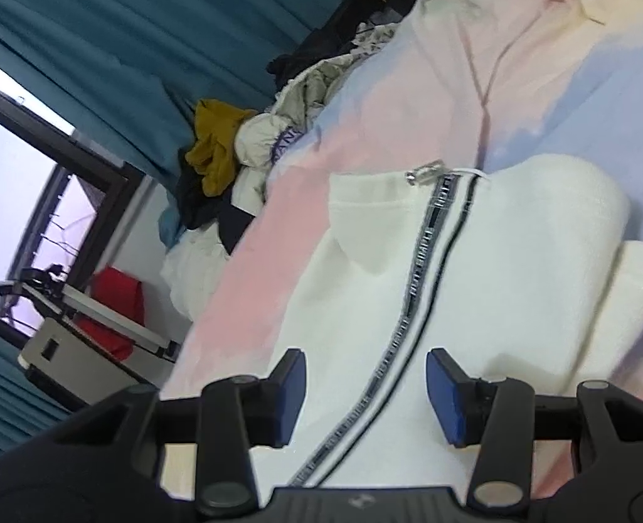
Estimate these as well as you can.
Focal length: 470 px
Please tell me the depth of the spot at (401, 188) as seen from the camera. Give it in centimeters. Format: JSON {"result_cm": 29.8}
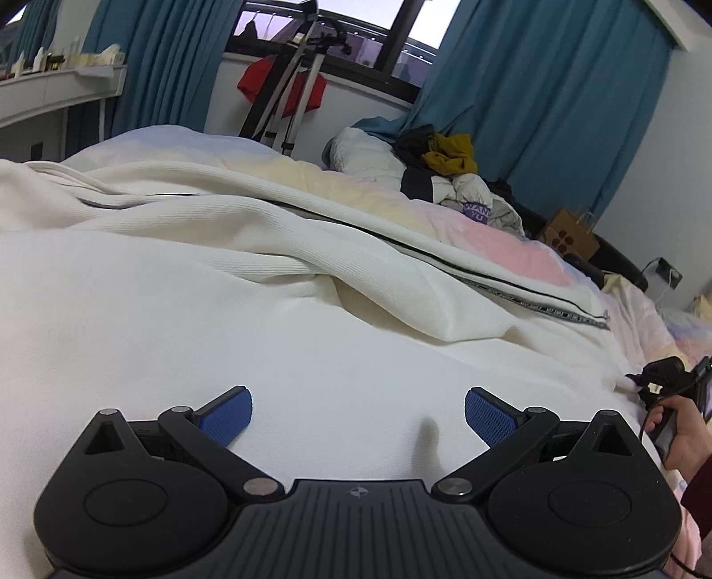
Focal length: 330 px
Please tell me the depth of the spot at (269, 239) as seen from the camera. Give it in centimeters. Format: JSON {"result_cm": 22.3}
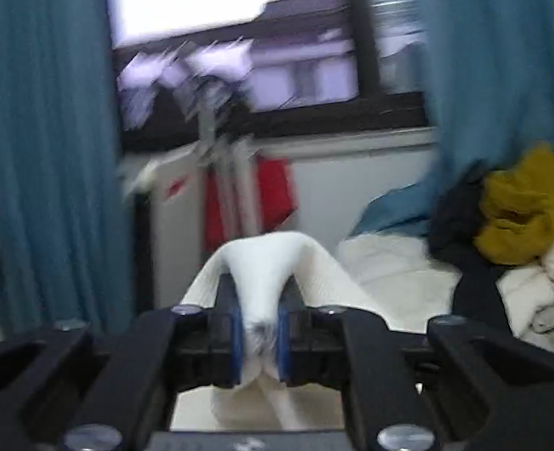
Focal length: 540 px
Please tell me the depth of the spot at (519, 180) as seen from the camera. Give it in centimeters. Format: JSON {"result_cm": 108.4}
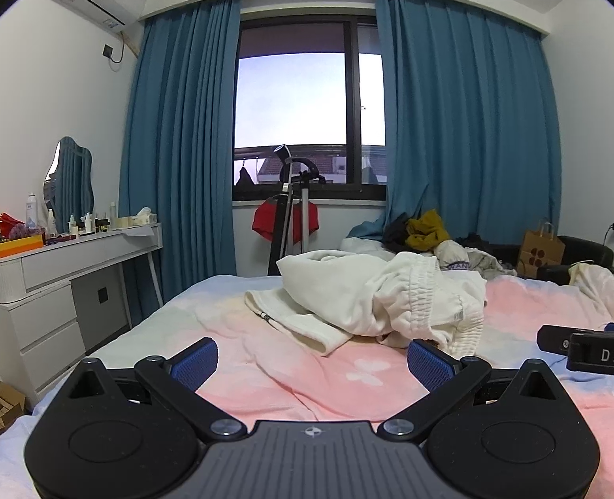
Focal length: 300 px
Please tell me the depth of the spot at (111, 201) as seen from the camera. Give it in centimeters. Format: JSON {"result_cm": 177.9}
